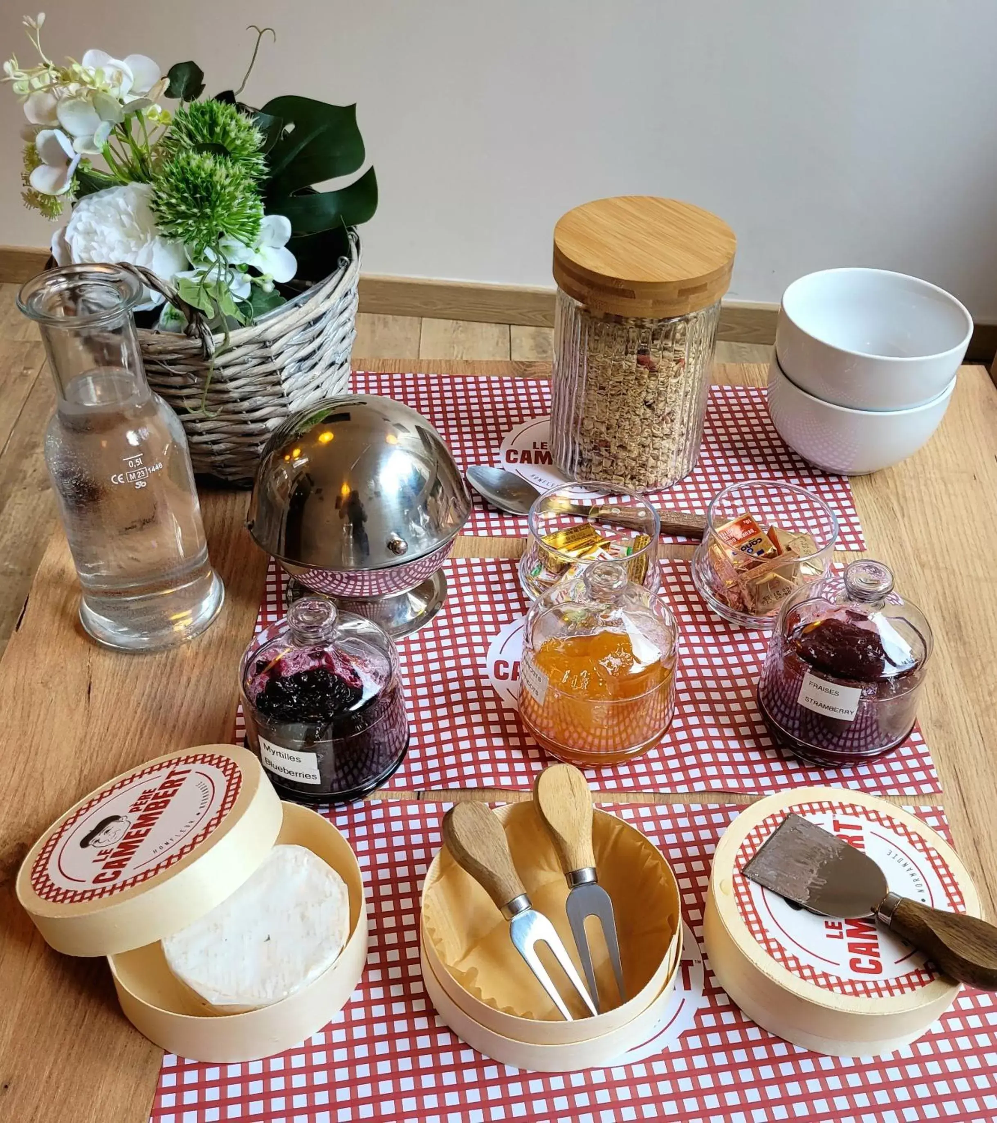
is the glass storage jar at <636, 337> thinner than 0.04 m across
Answer yes or no.
no
Give me the longest visible dimension of the glass carafe at <119, 467>.
approx. 0.221 m
Could you tell me whether the glass carafe at <119, 467> would fit into a gap 0.054 m wide? Answer yes or no.
no
Please tell me how long the glass storage jar at <636, 337> is.
approx. 0.186 m
